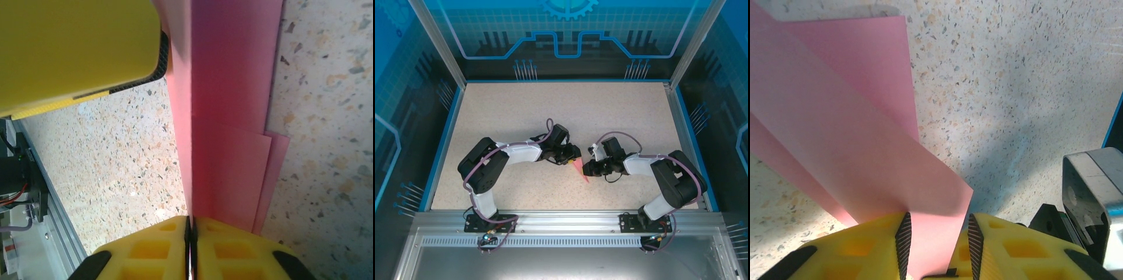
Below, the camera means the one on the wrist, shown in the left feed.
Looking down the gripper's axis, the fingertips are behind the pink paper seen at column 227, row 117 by 1 cm.
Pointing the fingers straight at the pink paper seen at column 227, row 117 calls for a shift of 1 cm right and 4 cm up.
